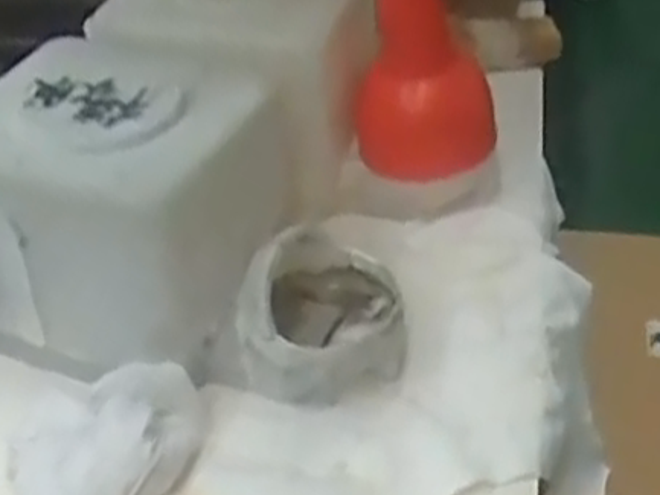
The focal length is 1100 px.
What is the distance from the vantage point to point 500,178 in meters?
0.57

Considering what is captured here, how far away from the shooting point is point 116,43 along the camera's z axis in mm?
500

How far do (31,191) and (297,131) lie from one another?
0.451ft

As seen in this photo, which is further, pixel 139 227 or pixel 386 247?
pixel 386 247

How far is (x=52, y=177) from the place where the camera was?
0.42 m

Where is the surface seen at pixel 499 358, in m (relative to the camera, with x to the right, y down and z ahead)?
(0.076, 0.050, 0.494)

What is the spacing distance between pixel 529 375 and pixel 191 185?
0.17 meters

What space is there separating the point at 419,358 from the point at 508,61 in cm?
23.5

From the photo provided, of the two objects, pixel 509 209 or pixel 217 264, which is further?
pixel 509 209

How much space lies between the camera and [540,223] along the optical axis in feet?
1.81

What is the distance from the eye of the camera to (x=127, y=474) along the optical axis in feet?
1.41

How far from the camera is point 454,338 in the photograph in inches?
20.13

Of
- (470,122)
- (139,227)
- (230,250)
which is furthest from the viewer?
(470,122)

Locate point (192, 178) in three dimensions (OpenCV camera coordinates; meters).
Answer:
(-0.055, -0.028, 0.446)

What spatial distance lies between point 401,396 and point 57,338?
0.15 meters

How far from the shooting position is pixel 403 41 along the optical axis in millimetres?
517

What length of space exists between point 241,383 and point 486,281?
13.0 cm

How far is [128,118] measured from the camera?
447 mm

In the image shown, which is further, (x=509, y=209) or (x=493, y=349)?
(x=509, y=209)

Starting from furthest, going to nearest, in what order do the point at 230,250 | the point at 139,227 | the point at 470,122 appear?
the point at 470,122, the point at 230,250, the point at 139,227

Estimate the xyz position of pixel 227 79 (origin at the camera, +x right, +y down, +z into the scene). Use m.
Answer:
(-0.044, -0.072, 0.478)

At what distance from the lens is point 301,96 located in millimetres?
513

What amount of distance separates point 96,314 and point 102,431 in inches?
2.04
